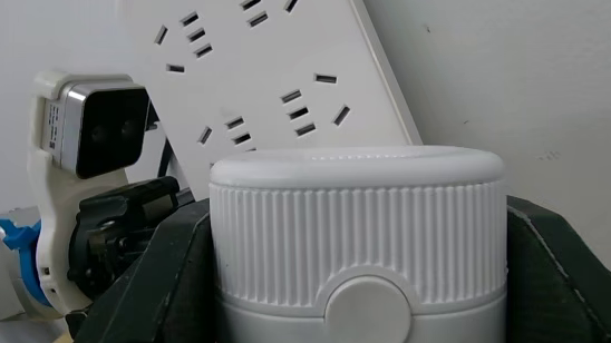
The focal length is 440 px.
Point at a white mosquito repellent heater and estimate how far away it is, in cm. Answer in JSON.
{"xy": [360, 255], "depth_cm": 7.0}
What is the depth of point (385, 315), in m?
0.07
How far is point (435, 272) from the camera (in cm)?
7.1
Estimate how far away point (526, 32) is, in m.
0.18
